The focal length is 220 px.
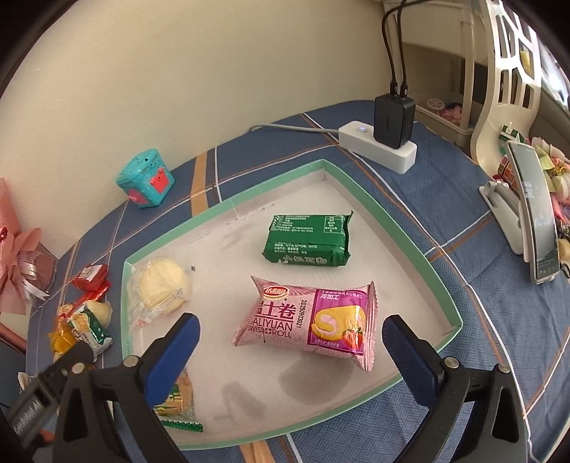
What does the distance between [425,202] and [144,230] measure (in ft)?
1.332

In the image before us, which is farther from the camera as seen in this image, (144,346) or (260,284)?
(144,346)

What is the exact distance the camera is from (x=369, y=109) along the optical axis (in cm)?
38.0

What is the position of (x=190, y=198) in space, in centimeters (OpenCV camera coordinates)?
(-15.3, -8.1, 30.8)

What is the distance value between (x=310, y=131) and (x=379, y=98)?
169mm

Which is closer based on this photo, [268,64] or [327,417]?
[327,417]

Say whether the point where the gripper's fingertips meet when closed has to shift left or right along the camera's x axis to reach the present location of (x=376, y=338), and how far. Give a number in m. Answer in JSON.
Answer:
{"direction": "right", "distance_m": 0.069}

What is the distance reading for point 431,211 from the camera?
0.684 feet

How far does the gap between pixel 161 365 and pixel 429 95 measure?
0.736 metres

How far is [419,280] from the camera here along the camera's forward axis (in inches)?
6.41

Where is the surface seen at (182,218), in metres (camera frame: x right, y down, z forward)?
(-0.153, -0.047, 0.287)

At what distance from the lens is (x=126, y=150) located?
32.8cm

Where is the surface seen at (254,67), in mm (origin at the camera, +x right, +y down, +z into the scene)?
(-67, -353, 307)

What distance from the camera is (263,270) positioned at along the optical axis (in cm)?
21.3

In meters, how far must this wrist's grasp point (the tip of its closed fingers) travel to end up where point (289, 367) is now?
0.064

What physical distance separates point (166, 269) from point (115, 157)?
14.01 inches

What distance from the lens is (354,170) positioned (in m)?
0.268

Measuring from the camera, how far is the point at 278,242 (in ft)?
0.635

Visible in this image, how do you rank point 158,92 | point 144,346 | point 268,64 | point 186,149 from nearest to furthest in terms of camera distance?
1. point 144,346
2. point 158,92
3. point 268,64
4. point 186,149

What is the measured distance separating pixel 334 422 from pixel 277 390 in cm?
5.3

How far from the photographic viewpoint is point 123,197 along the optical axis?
1.294ft

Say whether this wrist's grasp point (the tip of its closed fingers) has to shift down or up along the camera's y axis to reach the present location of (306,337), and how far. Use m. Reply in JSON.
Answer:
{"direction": "down", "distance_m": 0.021}

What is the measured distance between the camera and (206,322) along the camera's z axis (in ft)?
0.641

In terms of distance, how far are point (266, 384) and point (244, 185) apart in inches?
9.68

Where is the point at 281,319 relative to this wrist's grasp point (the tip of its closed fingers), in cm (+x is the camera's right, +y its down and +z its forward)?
(-0.6, 1.0, 1.5)

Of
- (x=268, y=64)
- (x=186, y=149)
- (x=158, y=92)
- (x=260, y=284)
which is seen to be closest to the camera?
(x=260, y=284)
